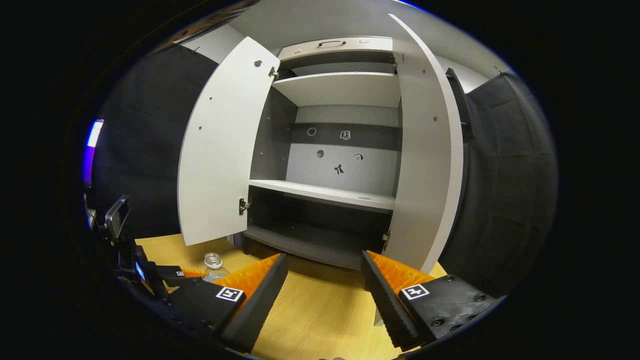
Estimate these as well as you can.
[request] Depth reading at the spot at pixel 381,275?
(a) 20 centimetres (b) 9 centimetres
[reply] b
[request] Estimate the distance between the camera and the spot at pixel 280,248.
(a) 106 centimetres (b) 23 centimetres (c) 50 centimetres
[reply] c
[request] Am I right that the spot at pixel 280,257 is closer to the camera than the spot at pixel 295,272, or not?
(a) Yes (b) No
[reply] a
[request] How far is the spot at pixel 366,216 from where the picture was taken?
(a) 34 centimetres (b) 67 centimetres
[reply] b
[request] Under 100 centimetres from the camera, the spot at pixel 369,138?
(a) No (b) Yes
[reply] b
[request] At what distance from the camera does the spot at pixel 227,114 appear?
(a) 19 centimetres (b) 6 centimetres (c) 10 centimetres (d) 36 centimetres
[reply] d
